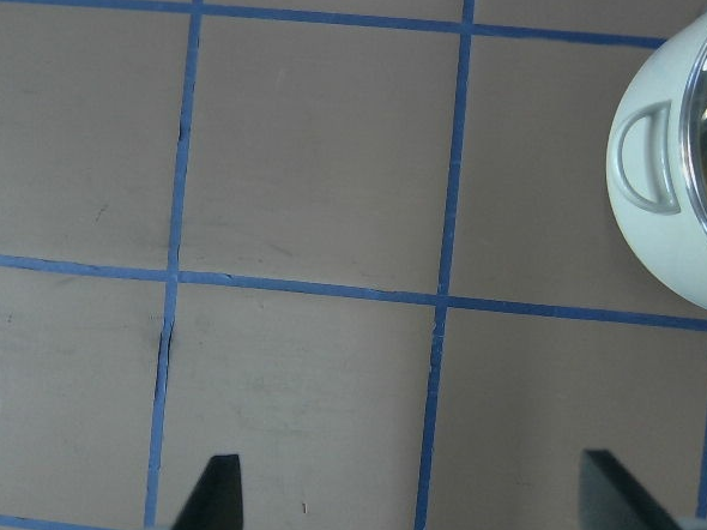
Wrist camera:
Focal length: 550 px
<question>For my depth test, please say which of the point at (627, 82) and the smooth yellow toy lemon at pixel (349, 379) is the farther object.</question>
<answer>Not in the image</answer>
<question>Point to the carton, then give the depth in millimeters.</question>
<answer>No carton in view</answer>
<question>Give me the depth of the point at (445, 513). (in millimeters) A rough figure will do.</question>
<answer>483mm</answer>
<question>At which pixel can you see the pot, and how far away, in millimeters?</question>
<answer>(683, 203), 344mm</answer>
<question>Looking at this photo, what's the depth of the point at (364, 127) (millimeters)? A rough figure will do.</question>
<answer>484mm</answer>
